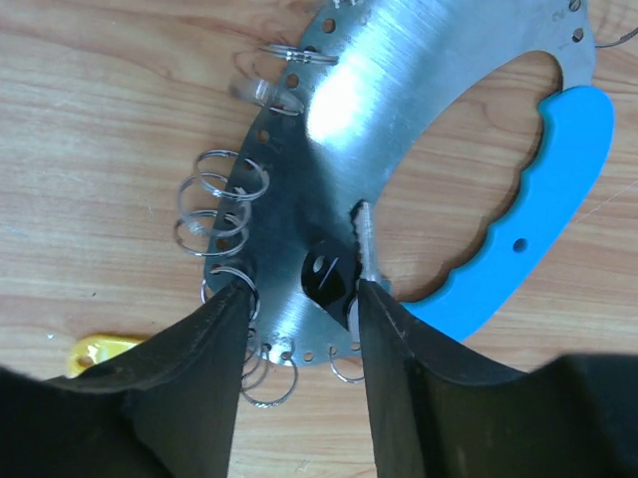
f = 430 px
Q: Please report the distance between the lens and the surface at (78,297).
A. 19 inches
B. 34 inches
C. 10 inches
D. 6 inches
A: D.
Q: How far off is the surface at (500,240) from whoever took this picture?
A. 7 inches
B. 4 inches
C. 3 inches
A: A.
Q: quick check: the surface at (491,53) or the surface at (174,399) closer to cam?
A. the surface at (174,399)
B. the surface at (491,53)
A: A.
Q: Relative to the camera, is the surface at (0,36) nearer than the surface at (491,428)?
A. Yes
B. No
A: B.
Q: What is the depth value of the surface at (273,433)?
A. 7 inches
B. 4 inches
C. 2 inches
D. 1 inch
A: A.
